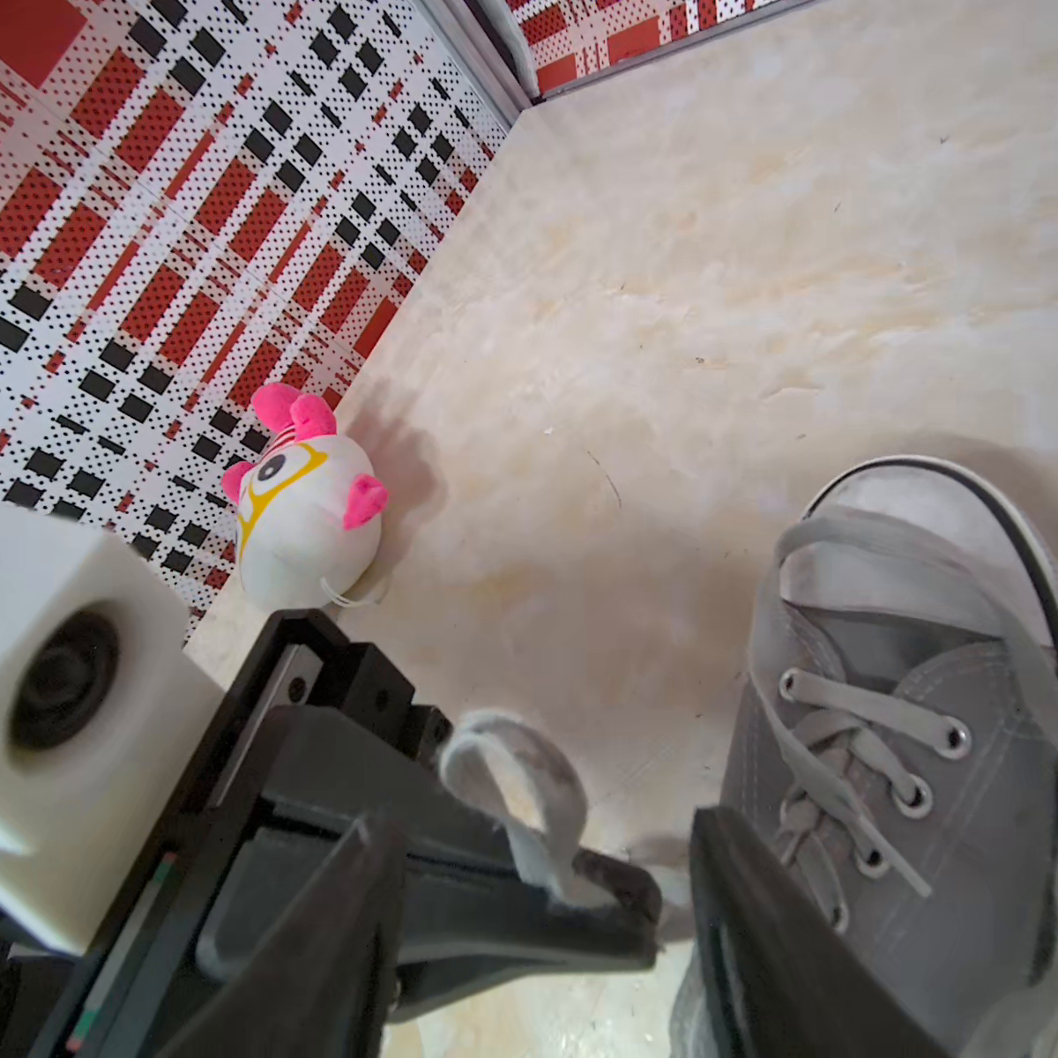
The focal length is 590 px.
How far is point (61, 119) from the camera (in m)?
0.48
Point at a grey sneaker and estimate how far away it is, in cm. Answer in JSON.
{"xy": [924, 699], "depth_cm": 14.9}
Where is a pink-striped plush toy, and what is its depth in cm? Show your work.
Pixel: (307, 494)
Opposite edges: (237, 506), (377, 480)
Size in pixels = √((377 - 237)² + (506 - 480)²) = 142 px
Real size ≈ 9.7 cm
Depth = focal length × real size / size in pixels = 590 × 9.7 / 142 = 40.3 cm
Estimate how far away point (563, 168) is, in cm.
52.2
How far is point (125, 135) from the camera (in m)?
0.51
